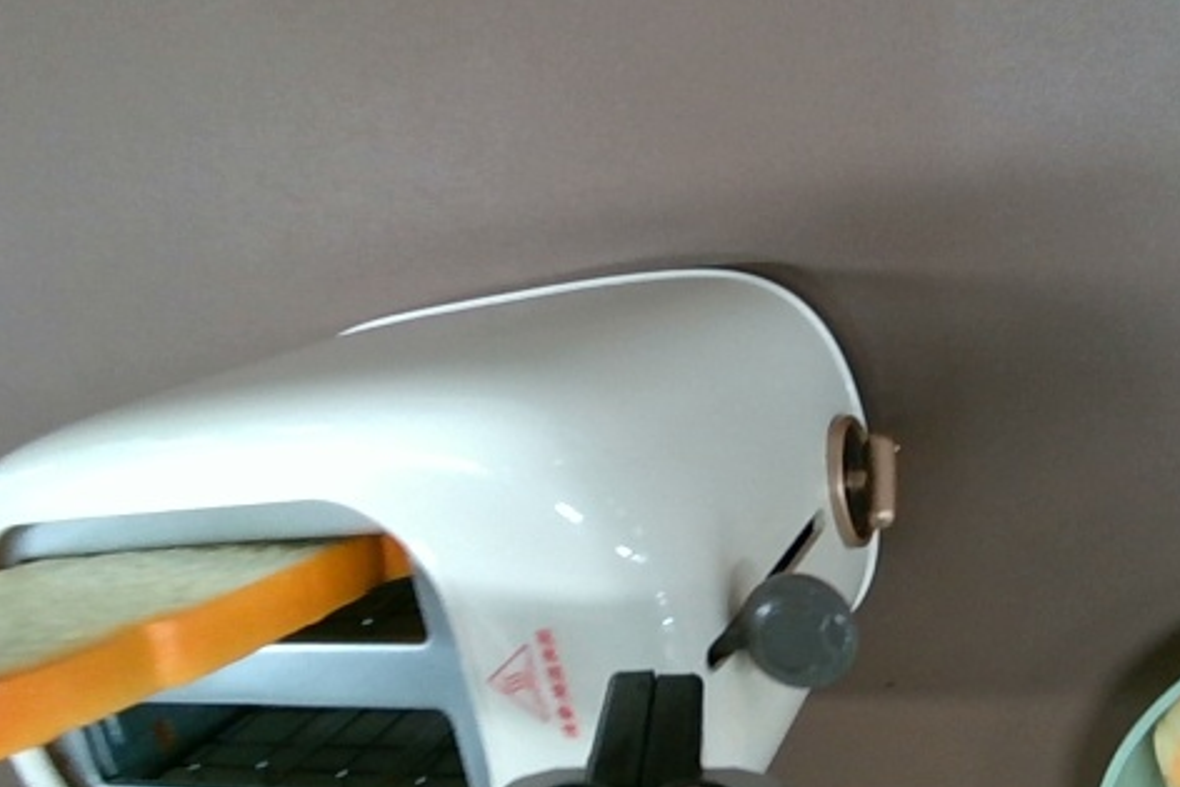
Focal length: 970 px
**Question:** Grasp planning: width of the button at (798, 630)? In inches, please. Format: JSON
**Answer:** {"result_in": 1.0}

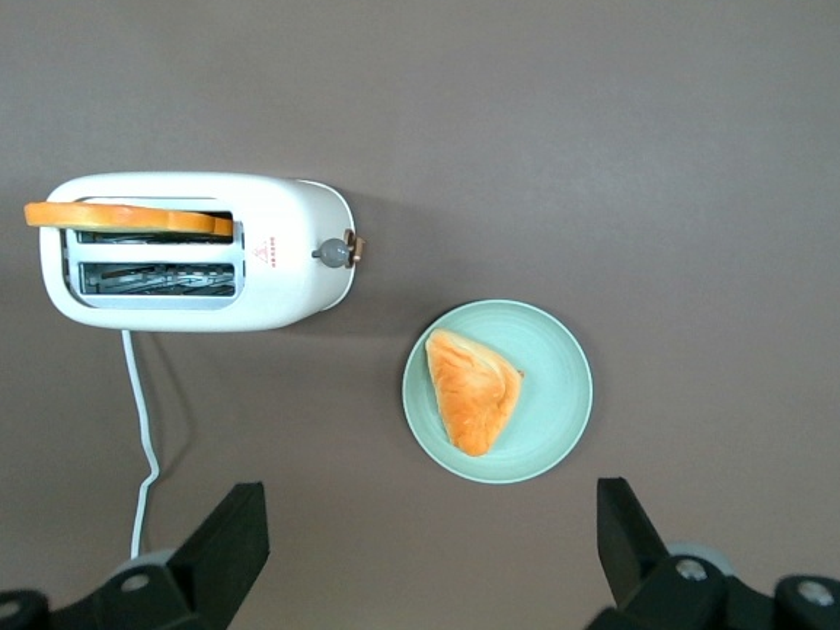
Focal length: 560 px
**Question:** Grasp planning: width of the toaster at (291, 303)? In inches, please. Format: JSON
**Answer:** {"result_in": 5.1}

